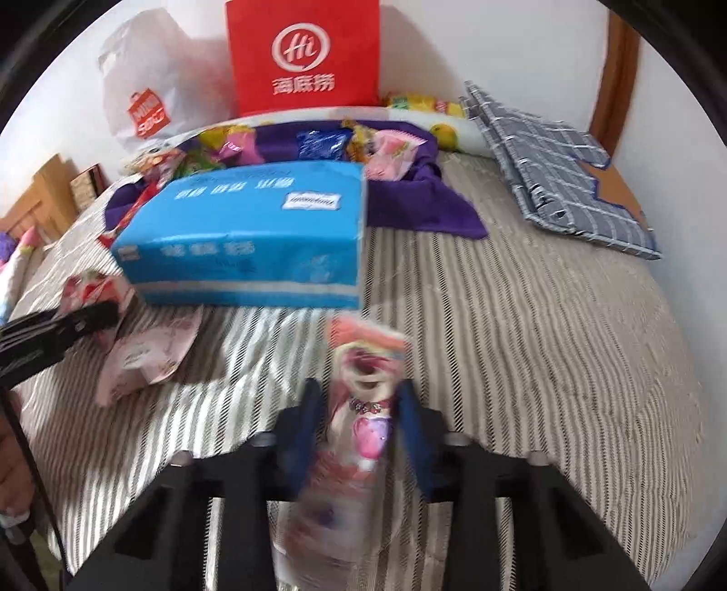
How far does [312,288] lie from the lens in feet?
0.47

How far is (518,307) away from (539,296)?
2.6 centimetres

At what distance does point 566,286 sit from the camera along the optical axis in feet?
0.59

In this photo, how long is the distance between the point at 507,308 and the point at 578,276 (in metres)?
0.10

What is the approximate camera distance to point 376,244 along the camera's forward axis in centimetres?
19.8

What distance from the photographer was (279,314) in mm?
158

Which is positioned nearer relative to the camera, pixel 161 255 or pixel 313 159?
pixel 161 255

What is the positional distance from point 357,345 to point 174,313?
12.7cm

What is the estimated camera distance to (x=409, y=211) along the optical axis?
0.20 metres

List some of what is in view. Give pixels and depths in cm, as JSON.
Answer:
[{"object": "pink cartoon snack packet", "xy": [364, 400], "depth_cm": 10.4}]

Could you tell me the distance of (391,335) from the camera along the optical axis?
0.14 meters

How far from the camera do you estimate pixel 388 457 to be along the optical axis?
11.2cm

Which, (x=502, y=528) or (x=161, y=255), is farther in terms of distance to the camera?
(x=161, y=255)

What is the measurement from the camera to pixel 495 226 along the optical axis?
222 mm

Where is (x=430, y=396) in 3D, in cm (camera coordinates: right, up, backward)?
(3.4, -3.9, -12.9)

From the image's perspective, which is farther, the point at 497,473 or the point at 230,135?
the point at 230,135

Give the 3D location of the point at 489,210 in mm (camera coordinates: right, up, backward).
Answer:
(128, 105, -241)

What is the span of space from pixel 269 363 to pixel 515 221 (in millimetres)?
250
